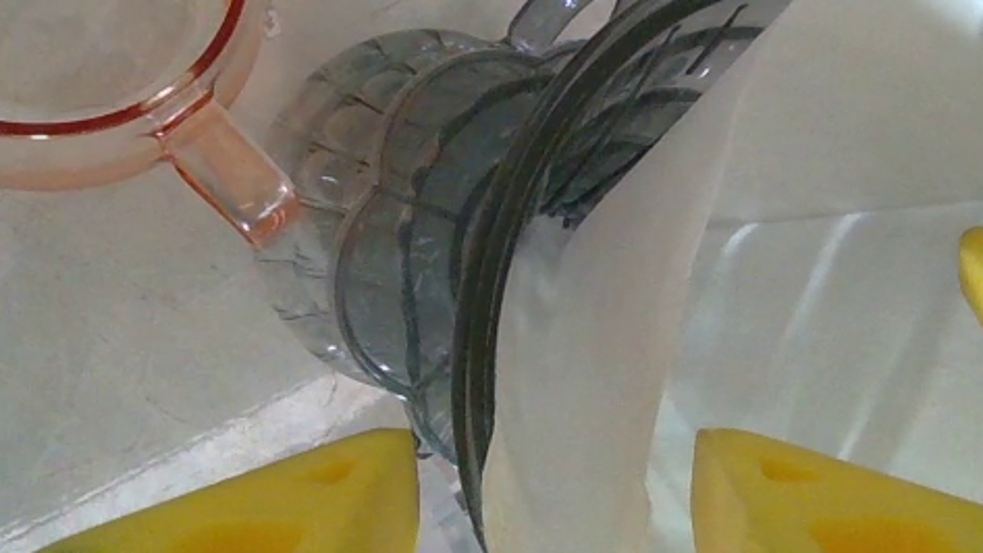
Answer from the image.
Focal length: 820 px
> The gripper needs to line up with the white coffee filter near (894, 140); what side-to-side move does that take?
5.4 cm to the right.
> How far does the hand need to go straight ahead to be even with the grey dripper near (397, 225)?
Approximately 7.3 cm.
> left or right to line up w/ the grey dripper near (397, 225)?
Left.
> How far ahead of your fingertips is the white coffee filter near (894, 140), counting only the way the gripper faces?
Approximately 4.9 cm.
